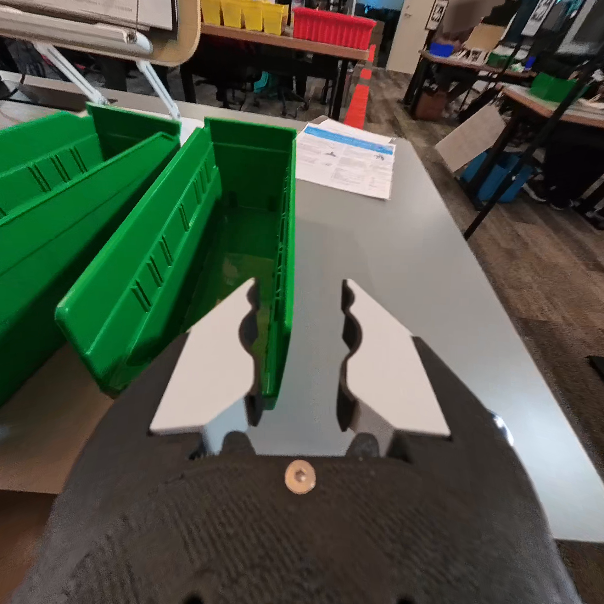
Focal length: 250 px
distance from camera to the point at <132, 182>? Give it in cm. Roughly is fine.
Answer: 23 cm
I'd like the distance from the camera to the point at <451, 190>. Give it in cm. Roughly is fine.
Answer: 222 cm
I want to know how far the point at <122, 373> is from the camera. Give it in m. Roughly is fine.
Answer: 0.15 m
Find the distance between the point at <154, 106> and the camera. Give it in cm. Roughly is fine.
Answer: 58 cm
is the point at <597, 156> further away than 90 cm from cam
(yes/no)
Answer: Yes
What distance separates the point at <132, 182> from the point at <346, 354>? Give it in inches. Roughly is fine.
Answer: 10 in
